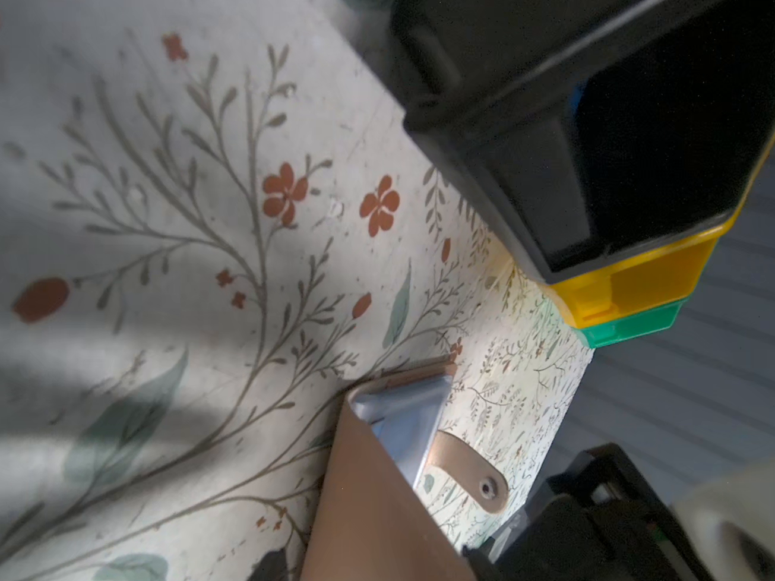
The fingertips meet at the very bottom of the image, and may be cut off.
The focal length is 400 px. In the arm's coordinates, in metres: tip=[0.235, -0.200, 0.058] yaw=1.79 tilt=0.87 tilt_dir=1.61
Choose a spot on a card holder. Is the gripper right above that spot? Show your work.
Card holder: at (374, 544)
Going straight down, the gripper lands at: (366, 576)
Offset right in the picture ≈ 0.013 m
Offset up in the picture ≈ -0.012 m (measured parallel to the ground, though from here the point appears above the landing spot)
Picture right, in the arm's axes = (cos(yaw), sin(yaw)) = (cos(1.79), sin(1.79)) = (-0.217, 0.976)
Picture up, in the arm's axes = (-sin(yaw), cos(yaw)) = (-0.976, -0.217)
Move = offset right × picture right + offset up × picture up = 0.013 × (-0.217, 0.976) + (-0.012) × (-0.976, -0.217) = (0.009, 0.015) m
Goal = tip + move = (0.235, -0.200) + (0.009, 0.015) = (0.244, -0.185) m
Distance to move = √(0.009² + 0.015²) = 0.017 m
Lined up (within 0.02 m)? 0.017 < 0.02, so yes
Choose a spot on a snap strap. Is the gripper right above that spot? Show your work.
Snap strap: at (470, 470)
Going straight down, the gripper lands at: (366, 576)
Offset right in the picture ≈ 0.102 m
Offset up in the picture ≈ -0.073 m (measured parallel to the ground, though from here the point appears above the landing spot)
Picture right, in the arm's axes = (cos(yaw), sin(yaw)) = (cos(1.79), sin(1.79)) = (-0.217, 0.976)
Picture up, in the arm's axes = (-sin(yaw), cos(yaw)) = (-0.976, -0.217)
Move = offset right × picture right + offset up × picture up = 0.102 × (-0.217, 0.976) + (-0.073) × (-0.976, -0.217) = (0.049, 0.115) m
Goal = tip + move = (0.235, -0.200) + (0.049, 0.115) = (0.284, -0.085) m
Distance to move = √(0.049² + 0.115²) = 0.125 m
Lined up (within 0.02 m)? 0.125 ≥ 0.02, so no
